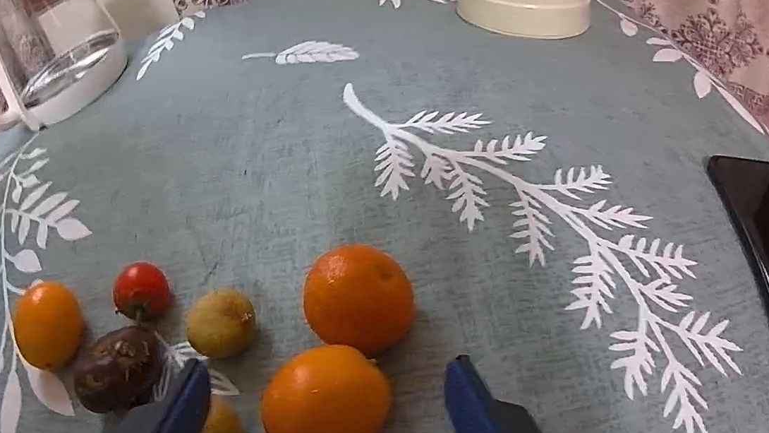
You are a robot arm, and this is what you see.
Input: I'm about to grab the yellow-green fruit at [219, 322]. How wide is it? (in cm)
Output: 2.7cm.
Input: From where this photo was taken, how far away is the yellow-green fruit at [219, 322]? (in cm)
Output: 15.7cm.
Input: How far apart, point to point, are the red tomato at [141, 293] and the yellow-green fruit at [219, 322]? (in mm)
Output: 49mm.
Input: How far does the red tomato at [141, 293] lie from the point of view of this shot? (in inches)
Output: 7.1in.
